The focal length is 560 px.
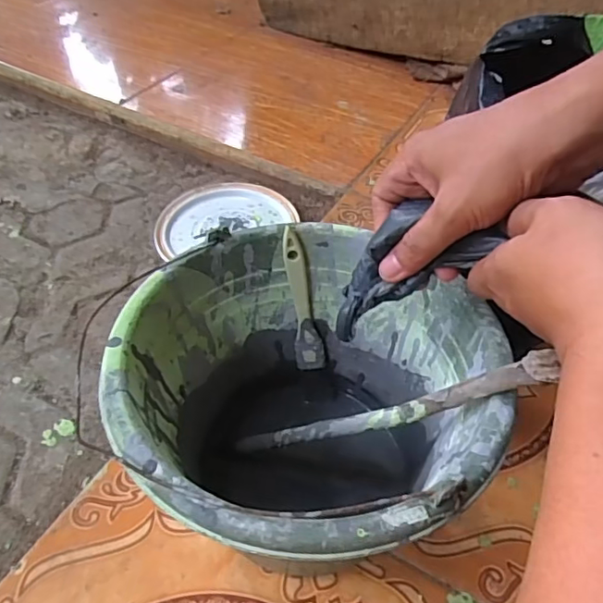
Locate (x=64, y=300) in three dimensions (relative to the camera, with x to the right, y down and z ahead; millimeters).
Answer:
(-268, -2, 627)

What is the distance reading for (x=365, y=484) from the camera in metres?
0.449

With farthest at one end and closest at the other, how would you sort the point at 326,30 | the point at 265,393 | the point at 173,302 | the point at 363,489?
the point at 326,30
the point at 265,393
the point at 363,489
the point at 173,302

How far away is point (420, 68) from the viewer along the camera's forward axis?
0.976m

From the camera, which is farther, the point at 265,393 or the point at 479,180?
the point at 265,393

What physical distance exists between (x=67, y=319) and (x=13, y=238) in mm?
166

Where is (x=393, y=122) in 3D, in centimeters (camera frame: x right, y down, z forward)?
(14.4, -28.0, 87.0)

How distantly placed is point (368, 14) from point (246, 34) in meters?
0.249

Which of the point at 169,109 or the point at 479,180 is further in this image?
the point at 169,109

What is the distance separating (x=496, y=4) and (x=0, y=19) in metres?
0.898

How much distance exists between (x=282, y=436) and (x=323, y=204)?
394 millimetres

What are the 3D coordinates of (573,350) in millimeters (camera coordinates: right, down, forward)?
(98, 18, 201)

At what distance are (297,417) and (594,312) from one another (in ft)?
1.108

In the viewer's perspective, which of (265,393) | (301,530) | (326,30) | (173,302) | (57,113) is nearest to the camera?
(301,530)

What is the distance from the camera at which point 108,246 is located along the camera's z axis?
0.680 metres

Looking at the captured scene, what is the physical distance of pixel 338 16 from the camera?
3.248ft

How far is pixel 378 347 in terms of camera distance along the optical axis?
18.06 inches

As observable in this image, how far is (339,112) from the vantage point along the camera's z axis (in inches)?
34.72

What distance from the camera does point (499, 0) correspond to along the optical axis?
813 millimetres

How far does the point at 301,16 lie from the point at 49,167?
55.2cm

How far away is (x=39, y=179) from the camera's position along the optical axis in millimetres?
768

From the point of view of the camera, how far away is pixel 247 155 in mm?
790
